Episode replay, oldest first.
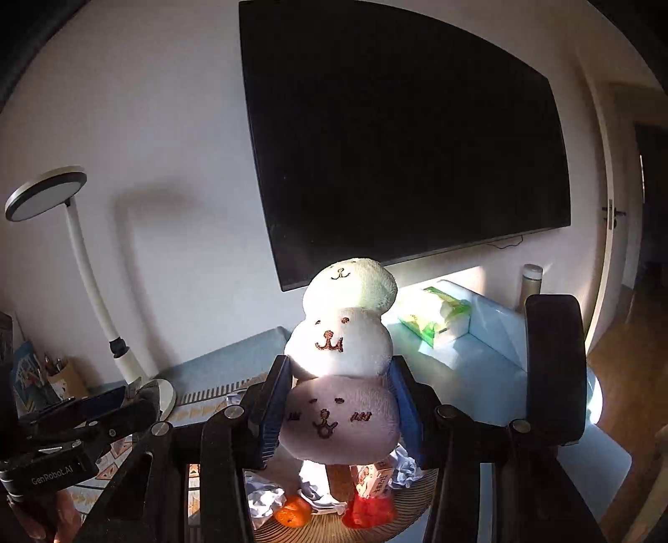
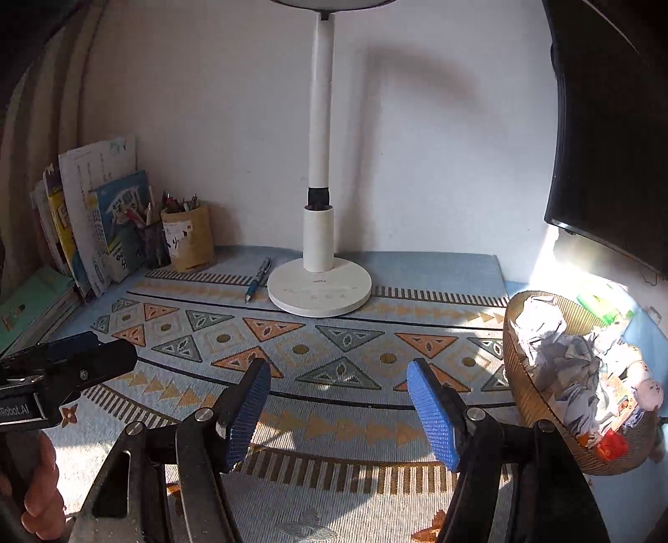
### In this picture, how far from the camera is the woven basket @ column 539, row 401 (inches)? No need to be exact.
about 5 inches

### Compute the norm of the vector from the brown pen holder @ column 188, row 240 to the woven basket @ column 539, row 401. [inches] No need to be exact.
about 20 inches

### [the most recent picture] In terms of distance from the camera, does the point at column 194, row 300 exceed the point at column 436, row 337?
yep

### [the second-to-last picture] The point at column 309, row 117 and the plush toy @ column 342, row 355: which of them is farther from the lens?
the point at column 309, row 117

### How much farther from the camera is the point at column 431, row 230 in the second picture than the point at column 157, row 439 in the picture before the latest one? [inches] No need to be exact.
15 inches

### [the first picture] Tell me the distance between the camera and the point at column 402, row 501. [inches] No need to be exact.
about 7 inches

